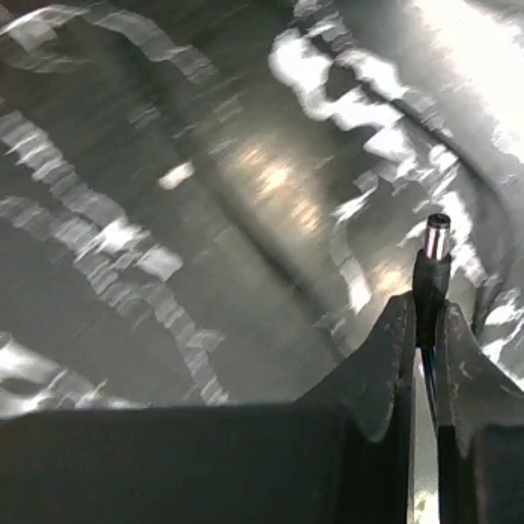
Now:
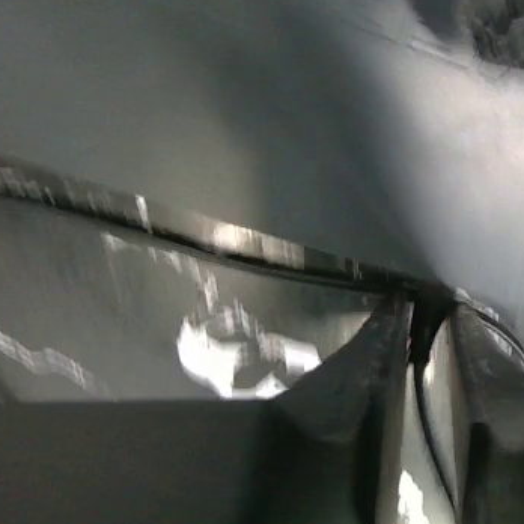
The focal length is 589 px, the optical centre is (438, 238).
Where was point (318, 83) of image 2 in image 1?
out of view
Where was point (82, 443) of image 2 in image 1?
on the gripper
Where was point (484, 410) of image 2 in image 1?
on the gripper
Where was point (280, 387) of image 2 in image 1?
[360, 101]
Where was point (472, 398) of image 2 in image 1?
on the gripper
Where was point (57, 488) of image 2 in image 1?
on the gripper
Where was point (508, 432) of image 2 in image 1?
on the gripper
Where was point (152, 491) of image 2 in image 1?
on the gripper
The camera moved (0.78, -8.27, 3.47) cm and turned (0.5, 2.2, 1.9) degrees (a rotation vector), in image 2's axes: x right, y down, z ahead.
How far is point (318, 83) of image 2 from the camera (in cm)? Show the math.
Same point in image 1: out of view, so can't triangulate
Estimated depth ≈ 13.5 cm
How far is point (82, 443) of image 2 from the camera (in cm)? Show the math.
Same point in image 1: it moves with the camera, so can't triangulate
Estimated depth ≈ 3.2 cm
